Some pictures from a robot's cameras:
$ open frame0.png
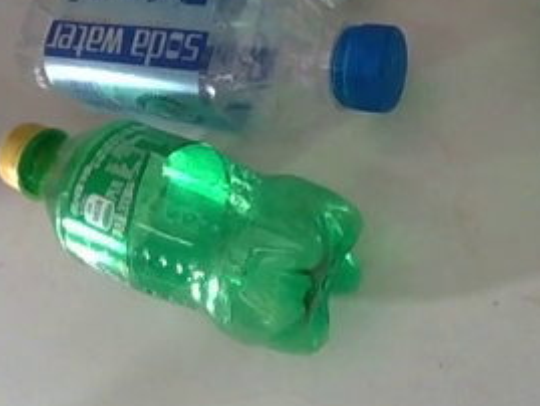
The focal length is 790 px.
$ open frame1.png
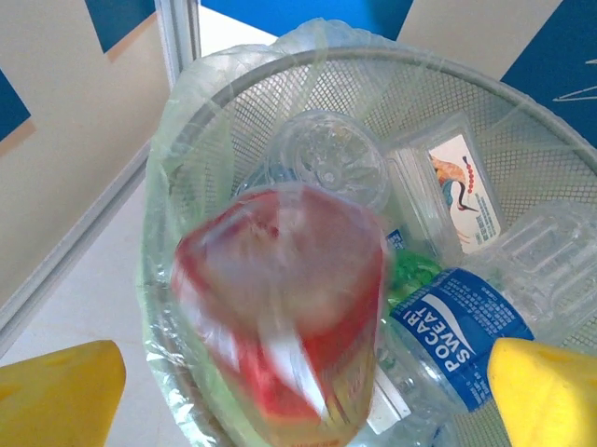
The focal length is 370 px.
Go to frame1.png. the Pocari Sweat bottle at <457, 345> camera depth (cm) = 17.6
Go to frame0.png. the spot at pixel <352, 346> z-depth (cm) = 29.7
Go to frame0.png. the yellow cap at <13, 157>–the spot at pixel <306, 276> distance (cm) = 14.3
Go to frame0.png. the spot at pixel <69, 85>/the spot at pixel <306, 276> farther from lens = spot at pixel <69, 85>
